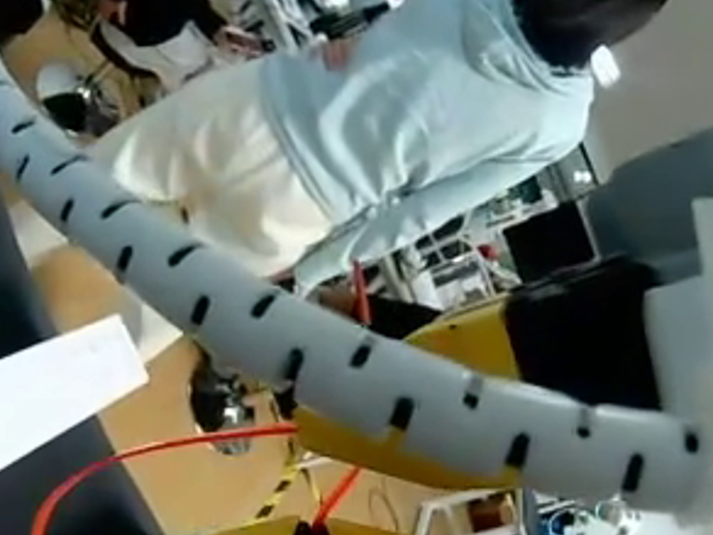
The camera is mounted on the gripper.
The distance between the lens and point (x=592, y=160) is 552 centimetres.
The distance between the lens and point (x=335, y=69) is 74 centimetres.
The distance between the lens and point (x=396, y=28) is 72 centimetres.
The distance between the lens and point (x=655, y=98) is 325 centimetres.
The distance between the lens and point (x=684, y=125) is 296 centimetres.
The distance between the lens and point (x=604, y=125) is 480 centimetres.
